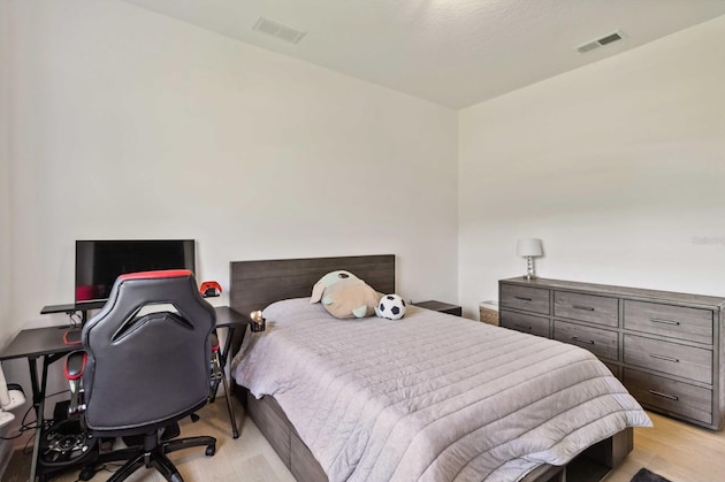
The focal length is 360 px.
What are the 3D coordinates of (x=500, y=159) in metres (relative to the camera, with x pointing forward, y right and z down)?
(4.09, 1.58, -0.94)

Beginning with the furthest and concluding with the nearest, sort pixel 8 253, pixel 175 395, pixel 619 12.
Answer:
1. pixel 619 12
2. pixel 8 253
3. pixel 175 395

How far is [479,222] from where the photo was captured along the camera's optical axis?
433cm

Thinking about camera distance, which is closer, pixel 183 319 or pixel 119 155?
pixel 183 319

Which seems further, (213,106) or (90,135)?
(213,106)

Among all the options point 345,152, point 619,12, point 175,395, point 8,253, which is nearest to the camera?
point 175,395

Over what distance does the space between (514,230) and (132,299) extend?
11.9ft

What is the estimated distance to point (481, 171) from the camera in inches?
169

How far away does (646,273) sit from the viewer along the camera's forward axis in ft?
9.80

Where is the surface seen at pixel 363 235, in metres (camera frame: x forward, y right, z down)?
(3.70, 0.01, -0.06)

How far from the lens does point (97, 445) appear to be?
202 centimetres

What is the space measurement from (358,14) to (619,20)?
6.28 feet

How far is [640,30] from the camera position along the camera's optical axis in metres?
2.74

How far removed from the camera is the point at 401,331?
2.44 metres

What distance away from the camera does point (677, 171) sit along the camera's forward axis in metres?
2.81

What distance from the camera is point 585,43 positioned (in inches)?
114

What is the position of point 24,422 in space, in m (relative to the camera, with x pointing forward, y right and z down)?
(2.20, -2.06, 1.11)

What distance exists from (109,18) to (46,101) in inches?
27.9

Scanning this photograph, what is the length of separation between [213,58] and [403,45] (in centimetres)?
152

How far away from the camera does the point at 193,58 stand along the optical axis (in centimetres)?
273

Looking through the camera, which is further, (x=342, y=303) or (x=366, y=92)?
(x=366, y=92)

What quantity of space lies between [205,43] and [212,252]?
63.9 inches

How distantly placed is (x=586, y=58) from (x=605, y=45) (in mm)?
217
